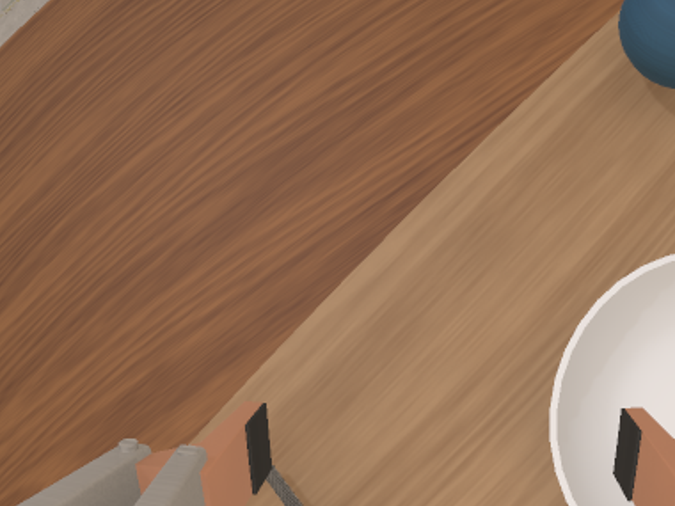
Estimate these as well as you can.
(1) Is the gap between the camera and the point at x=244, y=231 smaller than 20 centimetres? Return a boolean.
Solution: false
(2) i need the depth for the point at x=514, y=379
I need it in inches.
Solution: 10.3
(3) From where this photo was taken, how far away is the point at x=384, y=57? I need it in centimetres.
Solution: 34.8
